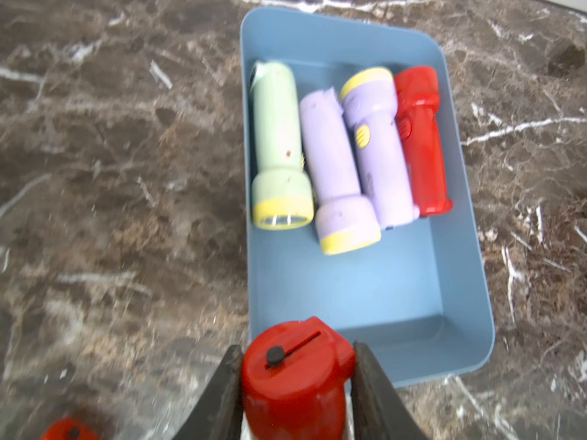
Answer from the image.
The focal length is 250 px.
Q: What is the distance between the pale green flashlight at [276, 152] and the blue-grey storage box at [366, 285], measured point to point?
[1] 130 millimetres [2] 18 millimetres [3] 34 millimetres [4] 67 millimetres
A: [1]
Q: What is the distance between the spot at pixel [496, 379] and the red flashlight at [295, 384], measured point to point?
[1] 265 millimetres [2] 538 millimetres [3] 1094 millimetres [4] 2222 millimetres
A: [1]
Q: What is the distance between the spot at pixel [472, 142] and the spot at pixel [46, 337], measured point to point?
[1] 140 millimetres [2] 239 millimetres [3] 408 millimetres
A: [3]
Q: What is the distance between the spot at pixel [228, 403] and the spot at pixel [394, 236], measured point to point?
[1] 139 millimetres [2] 197 millimetres [3] 99 millimetres [4] 280 millimetres
A: [2]
Q: What is the distance between the spot at pixel [226, 256] and the spot at pixel [486, 246], measured point to point?
[1] 453 millimetres [2] 259 millimetres
A: [2]
Q: Estimate how far from the lens the pale green flashlight at [276, 152] is.
[1] 175 millimetres [2] 274 millimetres
A: [1]
Q: For this image, determine the depth of the spot at pixel [226, 256].
[1] 196 millimetres [2] 358 millimetres [3] 107 millimetres
A: [1]
Q: Tell me how far into the scene the red flashlight at [295, 384] sits, measured from the camera.
[1] 38 millimetres [2] 71 millimetres [3] 133 millimetres
A: [2]
